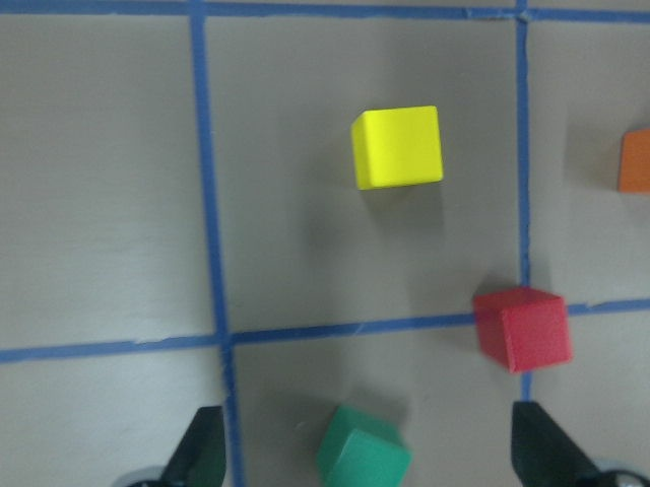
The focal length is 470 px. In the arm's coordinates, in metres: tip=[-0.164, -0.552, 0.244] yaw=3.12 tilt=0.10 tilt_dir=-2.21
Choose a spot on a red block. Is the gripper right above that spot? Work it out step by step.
Red block: at (522, 324)
Going straight down, the gripper lands at: (328, 303)
Offset right in the picture ≈ 0.145 m
Offset up in the picture ≈ -0.011 m
Picture right, in the arm's axes = (cos(yaw), sin(yaw)) = (cos(3.12), sin(3.12)) = (-1.000, 0.022)
Picture up, in the arm's axes = (-sin(yaw), cos(yaw)) = (-0.022, -1.000)
Move = offset right × picture right + offset up × picture up = 0.145 × (-1.000, 0.022) + (-0.011) × (-0.022, -1.000) = (-0.145, 0.014) m
Target = tip + move = (-0.164, -0.552) + (-0.145, 0.014) = (-0.309, -0.538) m
Distance to move = √((-0.145)² + 0.014²) = 0.146 m
Lined up (within 0.02 m)? 0.146 ≥ 0.02, so no
